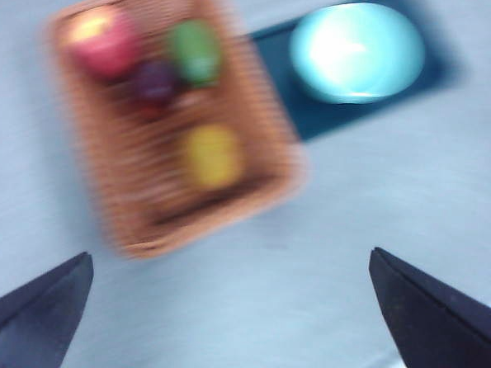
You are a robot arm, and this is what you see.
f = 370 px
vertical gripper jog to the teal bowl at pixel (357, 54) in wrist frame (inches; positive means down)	-1.7
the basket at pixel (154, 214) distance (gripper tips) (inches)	11.8
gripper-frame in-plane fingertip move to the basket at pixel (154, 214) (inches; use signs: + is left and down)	3.4, 4.6
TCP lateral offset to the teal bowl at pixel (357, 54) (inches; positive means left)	-6.0
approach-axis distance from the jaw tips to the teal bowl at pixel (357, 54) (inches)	15.1
